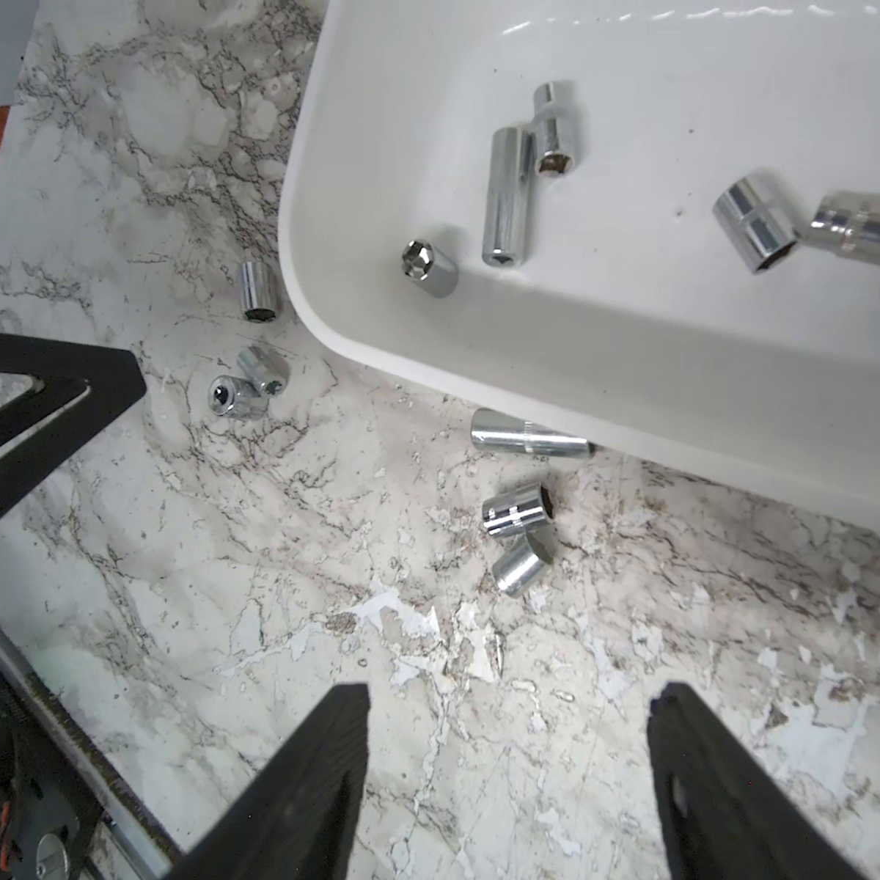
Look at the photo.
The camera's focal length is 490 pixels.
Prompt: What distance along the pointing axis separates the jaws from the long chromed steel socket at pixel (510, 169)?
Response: 0.156 m forward.

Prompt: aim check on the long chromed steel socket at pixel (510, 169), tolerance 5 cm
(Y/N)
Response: N

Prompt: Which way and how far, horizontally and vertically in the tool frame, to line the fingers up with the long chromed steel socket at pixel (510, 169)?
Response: 0.004 m right, then 0.089 m up.

